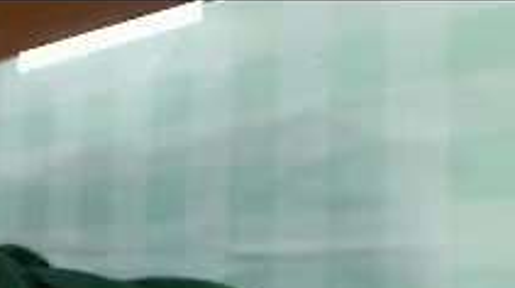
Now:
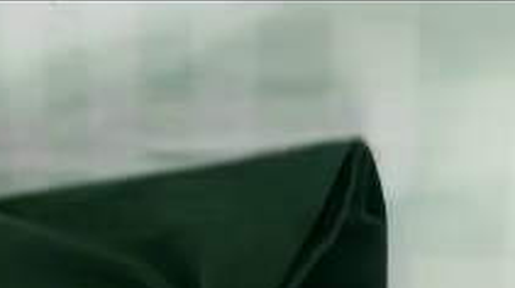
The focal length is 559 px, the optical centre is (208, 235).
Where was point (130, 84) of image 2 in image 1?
[224, 191]
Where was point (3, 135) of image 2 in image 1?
[104, 229]
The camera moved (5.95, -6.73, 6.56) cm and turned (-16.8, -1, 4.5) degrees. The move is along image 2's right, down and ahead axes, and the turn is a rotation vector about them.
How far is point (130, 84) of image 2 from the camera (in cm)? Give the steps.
In image 1: (224, 191)
Lens distortion: small
Without the rotation = (224, 191) rotated by (16.8, 1, -4.5) degrees = (225, 15)
Shift in x = 225 - 130 = 95 px
Pixels from centre = 225 - 208 = 17 px
Depth = (focal length × move right - pixels from centre × move ahead) / shift = (559 × 5.95 - 17 × 6.56) / 95 = (3326.05 - 111.52) / 95 = 3214.53 / 95 = 33.8 cm
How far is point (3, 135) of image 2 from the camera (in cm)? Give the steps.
In image 1: (104, 229)
Lens distortion: small
Without the rotation = (104, 229) rotated by (16.8, 1, -4.5) degrees = (103, 69)
Shift in x = 103 - 3 = 100 px
Pixels from centre = 103 - 208 = -105 px
Depth = (focal length × move right - pixels from centre × move ahead) / shift = (559 × 5.95 - (-105) × 6.56) / 100 = (3326.05 - (-688.8)) / 100 = 4014.85 / 100 = 40.1 cm
